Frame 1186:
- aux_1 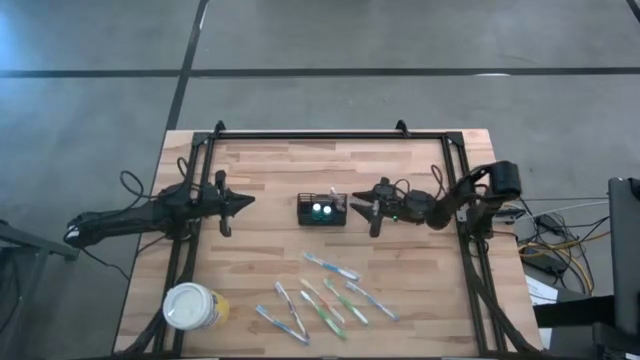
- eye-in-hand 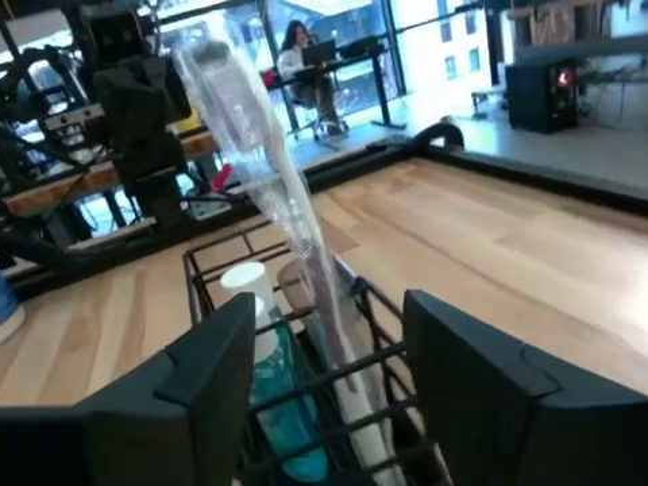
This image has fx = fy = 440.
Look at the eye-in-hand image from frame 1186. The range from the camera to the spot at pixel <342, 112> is 458.6 cm.
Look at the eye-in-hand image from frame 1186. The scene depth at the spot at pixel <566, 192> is 42.1 cm.
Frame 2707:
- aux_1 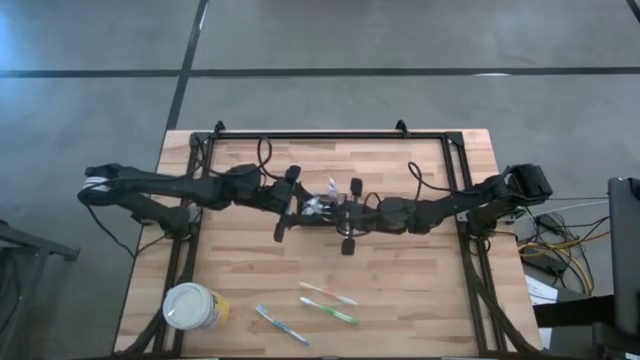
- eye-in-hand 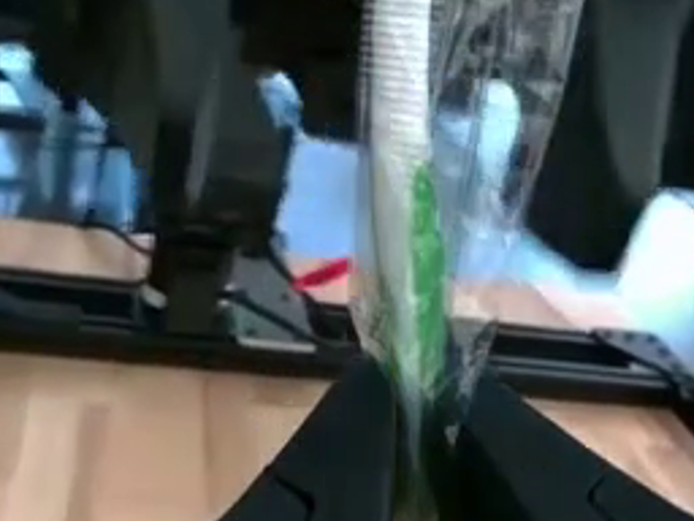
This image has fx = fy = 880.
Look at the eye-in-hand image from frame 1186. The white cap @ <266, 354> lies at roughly 18.3 cm from the camera.
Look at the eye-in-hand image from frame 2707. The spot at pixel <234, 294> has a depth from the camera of 58.1 cm.
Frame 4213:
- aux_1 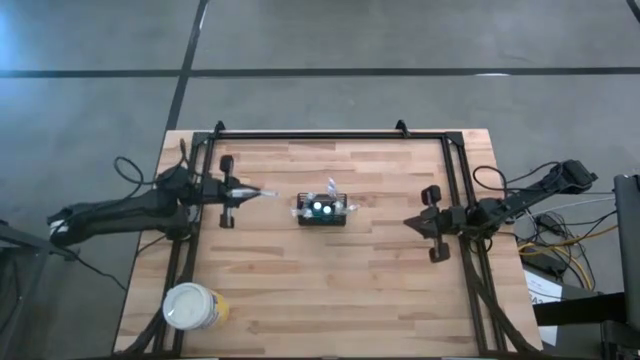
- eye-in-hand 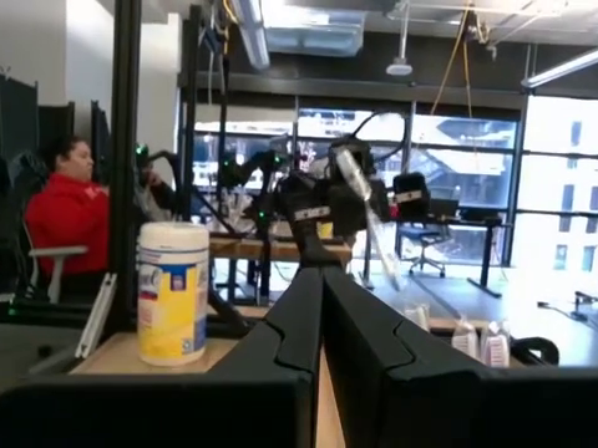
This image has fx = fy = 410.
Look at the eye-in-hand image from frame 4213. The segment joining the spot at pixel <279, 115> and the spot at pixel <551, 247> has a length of 359.7 cm.
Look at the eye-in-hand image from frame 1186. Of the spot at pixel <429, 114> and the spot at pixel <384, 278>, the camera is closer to the spot at pixel <384, 278>.
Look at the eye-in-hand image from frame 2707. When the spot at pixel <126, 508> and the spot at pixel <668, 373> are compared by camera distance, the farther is the spot at pixel <668, 373>.
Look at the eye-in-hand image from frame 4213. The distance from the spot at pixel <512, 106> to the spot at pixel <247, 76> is 304.2 cm.
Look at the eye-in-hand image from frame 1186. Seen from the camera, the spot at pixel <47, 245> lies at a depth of 53.3 cm.
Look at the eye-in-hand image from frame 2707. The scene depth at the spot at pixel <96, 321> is 54.6 cm.
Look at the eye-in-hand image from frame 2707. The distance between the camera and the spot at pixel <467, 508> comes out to 8.3 cm.
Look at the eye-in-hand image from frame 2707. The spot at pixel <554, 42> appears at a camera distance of 9.7 cm.
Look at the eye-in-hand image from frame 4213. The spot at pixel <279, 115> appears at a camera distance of 462.1 cm.
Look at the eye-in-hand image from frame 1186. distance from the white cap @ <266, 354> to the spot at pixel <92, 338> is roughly 29.5 cm
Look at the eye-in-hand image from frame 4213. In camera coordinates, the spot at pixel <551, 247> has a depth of 489.1 cm.
